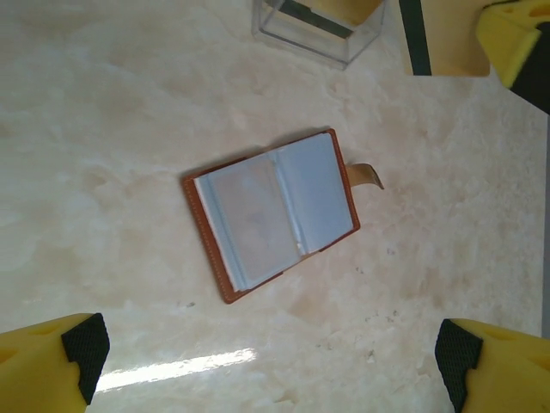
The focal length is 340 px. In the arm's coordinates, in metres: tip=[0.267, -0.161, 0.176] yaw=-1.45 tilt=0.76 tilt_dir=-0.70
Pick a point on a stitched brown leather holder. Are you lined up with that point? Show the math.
Stitched brown leather holder: pixel (229, 296)
Where the gripper would land if lowered vertically: (133, 265)
Gap right in the picture ≈ 0.070 m
Gap up in the picture ≈ -0.028 m
Picture right, in the arm's axes = (cos(yaw), sin(yaw)) = (cos(-1.45), sin(-1.45)) = (0.121, -0.993)
Picture up, in the arm's axes = (-sin(yaw), cos(yaw)) = (0.993, 0.121)
Move = gap right * picture right + gap up * picture up = 0.070 * (0.121, -0.993) + (-0.028) * (0.993, 0.121) = (-0.019, -0.073) m
Target = tip + move = (0.267, -0.161) + (-0.019, -0.073) = (0.248, -0.234) m
Length of the move = sqrt((-0.019)^2 + (-0.073)^2) = 0.075 m
Lined up (within 0.02 m)? 0.075 >= 0.02, so no
